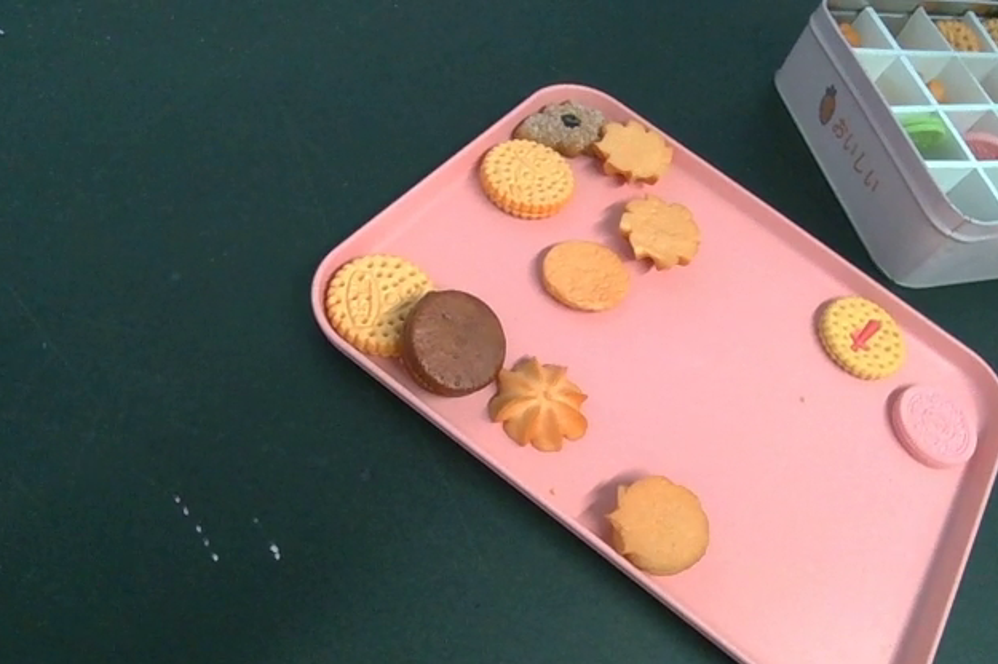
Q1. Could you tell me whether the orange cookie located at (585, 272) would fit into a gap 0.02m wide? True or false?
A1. false

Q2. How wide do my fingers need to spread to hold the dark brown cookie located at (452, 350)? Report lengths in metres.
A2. 0.042

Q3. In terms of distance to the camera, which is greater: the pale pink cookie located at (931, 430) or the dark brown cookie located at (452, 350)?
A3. pale pink cookie

